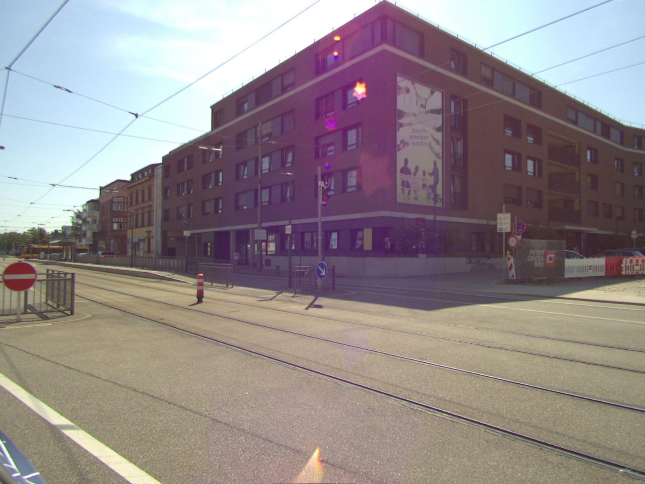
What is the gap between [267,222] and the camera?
117ft

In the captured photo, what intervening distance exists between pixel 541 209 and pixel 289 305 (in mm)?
34403

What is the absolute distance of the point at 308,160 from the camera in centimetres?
3137

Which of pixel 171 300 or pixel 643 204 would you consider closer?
pixel 171 300

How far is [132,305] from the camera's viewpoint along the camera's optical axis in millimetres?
11761

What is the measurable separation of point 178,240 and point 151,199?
8192 mm

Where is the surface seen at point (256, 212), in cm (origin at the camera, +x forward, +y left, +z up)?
(3700, 614, 264)

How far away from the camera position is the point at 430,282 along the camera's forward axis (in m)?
21.3

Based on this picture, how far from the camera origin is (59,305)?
9.85 meters

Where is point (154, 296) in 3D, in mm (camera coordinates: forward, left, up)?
(14402, 6070, -1891)

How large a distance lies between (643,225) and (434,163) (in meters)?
40.7

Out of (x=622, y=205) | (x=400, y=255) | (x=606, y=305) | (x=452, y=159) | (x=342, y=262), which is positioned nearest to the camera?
(x=606, y=305)

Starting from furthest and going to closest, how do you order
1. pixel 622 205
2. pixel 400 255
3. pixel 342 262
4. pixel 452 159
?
pixel 622 205 > pixel 452 159 > pixel 342 262 > pixel 400 255

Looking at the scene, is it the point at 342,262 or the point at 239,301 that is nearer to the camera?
the point at 239,301

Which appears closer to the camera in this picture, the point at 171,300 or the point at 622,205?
the point at 171,300

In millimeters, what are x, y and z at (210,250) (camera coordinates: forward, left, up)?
(44644, 12492, -937)

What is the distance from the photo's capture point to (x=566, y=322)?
8.58 meters

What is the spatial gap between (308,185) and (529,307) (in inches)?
866

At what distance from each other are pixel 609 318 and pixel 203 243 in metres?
41.4

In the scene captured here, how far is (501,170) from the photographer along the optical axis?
33876 millimetres

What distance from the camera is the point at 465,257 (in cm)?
2899

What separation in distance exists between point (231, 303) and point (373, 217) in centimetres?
1553

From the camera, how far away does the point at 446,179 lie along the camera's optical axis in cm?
2946
